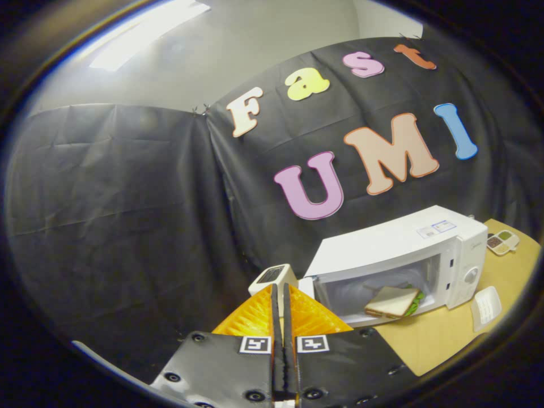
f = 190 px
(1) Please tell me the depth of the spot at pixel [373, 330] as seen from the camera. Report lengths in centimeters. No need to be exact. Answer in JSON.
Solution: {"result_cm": 6}
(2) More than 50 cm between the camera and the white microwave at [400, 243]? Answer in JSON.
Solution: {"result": false}
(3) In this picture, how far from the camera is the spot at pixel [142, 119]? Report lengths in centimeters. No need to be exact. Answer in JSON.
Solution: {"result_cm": 72}
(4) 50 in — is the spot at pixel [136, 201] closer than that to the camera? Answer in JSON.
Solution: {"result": true}
